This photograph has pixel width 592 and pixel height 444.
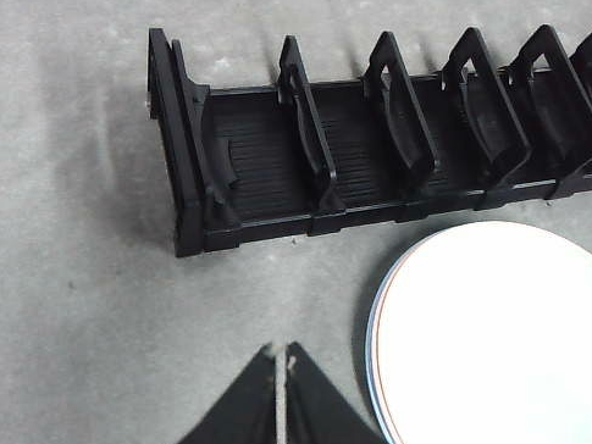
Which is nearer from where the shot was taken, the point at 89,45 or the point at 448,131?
the point at 89,45

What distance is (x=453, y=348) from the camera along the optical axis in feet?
1.237

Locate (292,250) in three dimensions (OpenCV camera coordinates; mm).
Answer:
(-3, 20, 380)

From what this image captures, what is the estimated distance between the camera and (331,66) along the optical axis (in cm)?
45.4

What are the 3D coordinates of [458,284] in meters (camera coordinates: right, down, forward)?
(0.115, 0.045, 0.398)

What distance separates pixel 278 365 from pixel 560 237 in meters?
0.249

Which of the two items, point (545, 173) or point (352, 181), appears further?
point (545, 173)

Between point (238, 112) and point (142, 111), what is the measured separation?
0.225 ft

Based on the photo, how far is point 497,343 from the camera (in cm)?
38.7

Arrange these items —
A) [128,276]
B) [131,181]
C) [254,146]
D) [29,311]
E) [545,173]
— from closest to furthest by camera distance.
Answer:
[29,311], [128,276], [131,181], [254,146], [545,173]

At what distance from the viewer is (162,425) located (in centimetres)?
31.6

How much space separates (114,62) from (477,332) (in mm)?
324

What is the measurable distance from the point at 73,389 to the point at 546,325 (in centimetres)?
31.9

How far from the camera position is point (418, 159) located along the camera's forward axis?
0.383m

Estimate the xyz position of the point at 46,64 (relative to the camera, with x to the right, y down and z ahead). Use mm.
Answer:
(-176, -112, 392)

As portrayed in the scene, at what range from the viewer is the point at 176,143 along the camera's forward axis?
0.988ft

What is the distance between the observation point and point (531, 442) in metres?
0.357

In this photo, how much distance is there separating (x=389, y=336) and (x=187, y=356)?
0.132 meters

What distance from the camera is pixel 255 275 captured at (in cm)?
36.6

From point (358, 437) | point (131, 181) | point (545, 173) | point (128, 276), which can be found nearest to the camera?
point (358, 437)

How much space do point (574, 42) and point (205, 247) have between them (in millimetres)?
411

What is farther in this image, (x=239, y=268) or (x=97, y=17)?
(x=97, y=17)

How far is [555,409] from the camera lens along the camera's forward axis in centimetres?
37.3
